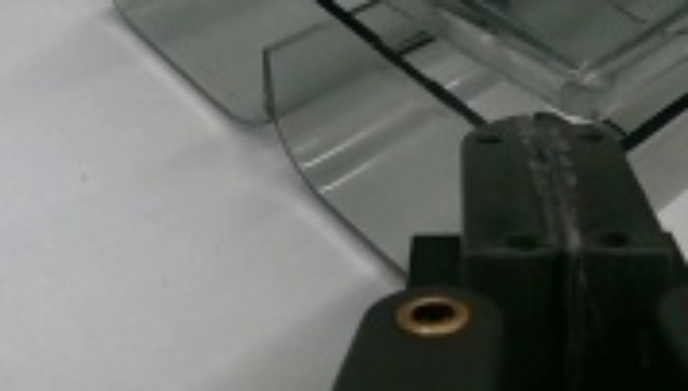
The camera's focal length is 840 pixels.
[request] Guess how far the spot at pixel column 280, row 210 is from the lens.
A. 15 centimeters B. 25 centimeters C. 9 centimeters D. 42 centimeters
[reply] A
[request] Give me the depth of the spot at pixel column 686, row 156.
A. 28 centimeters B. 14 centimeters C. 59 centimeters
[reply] B
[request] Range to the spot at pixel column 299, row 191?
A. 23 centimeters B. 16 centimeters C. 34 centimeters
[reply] B
